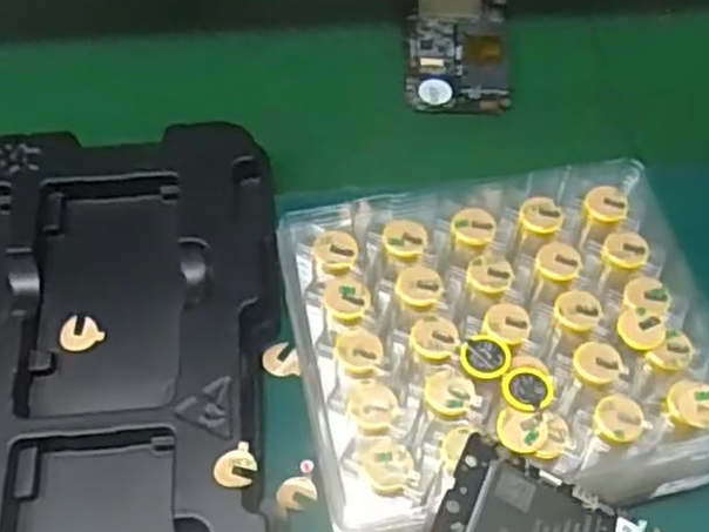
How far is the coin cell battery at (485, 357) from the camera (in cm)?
33.4
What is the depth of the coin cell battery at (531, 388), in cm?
32.8
